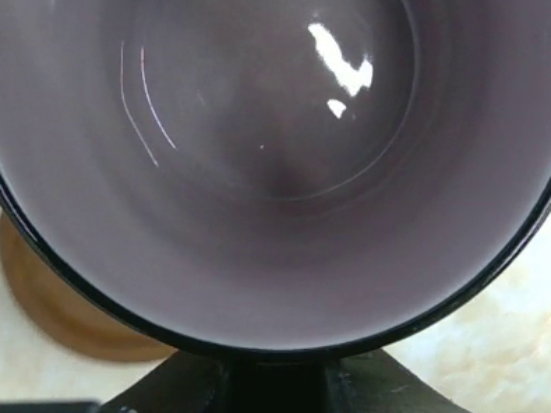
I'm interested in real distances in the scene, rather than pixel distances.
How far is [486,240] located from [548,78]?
0.027 metres

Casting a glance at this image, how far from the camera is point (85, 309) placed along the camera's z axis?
27.2cm

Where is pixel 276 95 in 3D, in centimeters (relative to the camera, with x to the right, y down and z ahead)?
(0.0, -2.5, 13.5)

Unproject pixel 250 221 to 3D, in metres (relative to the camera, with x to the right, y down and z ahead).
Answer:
(-0.005, 0.003, 0.128)

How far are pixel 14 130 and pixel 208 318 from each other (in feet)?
0.138

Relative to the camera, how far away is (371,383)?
8.7 cm

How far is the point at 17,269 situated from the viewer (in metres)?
0.267

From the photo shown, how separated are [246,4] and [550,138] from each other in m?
0.072

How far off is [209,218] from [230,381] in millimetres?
39

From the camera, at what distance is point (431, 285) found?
0.094 metres

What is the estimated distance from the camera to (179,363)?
95 millimetres

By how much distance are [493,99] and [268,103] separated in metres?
0.050

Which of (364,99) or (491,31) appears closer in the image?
(491,31)

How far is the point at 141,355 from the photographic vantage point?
277mm

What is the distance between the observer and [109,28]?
12.1 centimetres

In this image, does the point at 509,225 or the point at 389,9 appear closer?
the point at 509,225

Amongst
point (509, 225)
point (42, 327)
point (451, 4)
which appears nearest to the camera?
point (509, 225)

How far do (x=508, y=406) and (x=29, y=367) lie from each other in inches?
9.27

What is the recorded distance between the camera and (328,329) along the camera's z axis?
95 mm

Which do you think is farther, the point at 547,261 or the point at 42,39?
the point at 547,261

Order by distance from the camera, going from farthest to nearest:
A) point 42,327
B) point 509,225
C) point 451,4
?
point 42,327 > point 451,4 > point 509,225

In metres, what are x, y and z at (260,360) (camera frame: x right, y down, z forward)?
(-0.002, 0.024, 0.092)

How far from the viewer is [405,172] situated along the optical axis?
12.5cm
